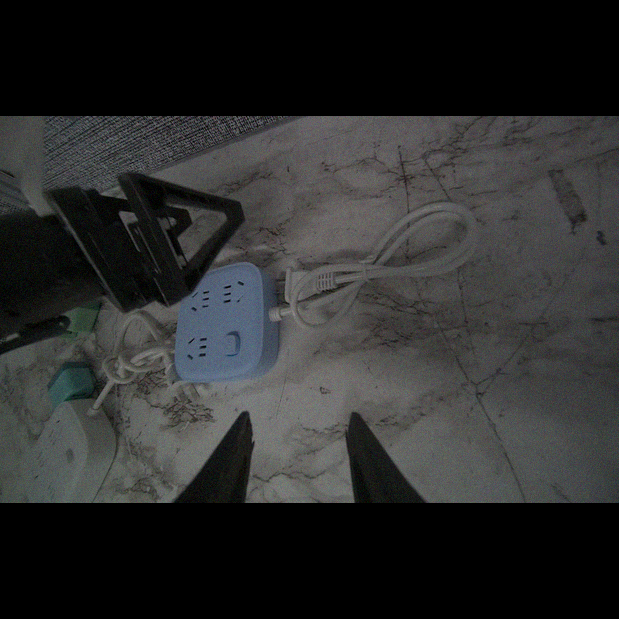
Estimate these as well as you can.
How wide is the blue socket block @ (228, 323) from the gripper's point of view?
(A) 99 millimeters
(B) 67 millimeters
A
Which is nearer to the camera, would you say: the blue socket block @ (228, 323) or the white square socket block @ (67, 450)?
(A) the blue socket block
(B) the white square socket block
A
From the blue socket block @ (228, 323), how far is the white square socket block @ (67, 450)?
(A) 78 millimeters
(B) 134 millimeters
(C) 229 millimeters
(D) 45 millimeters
C
